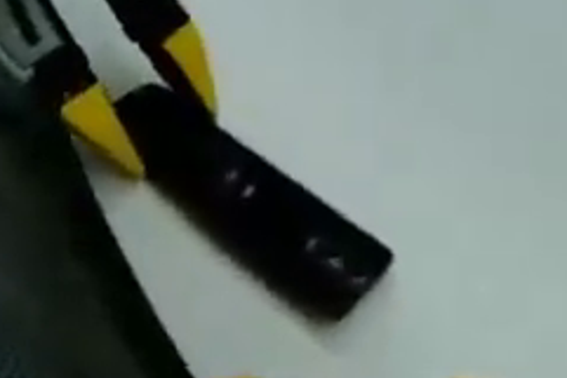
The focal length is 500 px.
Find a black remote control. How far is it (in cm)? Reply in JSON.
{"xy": [264, 219], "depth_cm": 19.2}
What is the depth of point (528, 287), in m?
0.195
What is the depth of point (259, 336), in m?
0.176
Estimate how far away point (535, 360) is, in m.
0.173
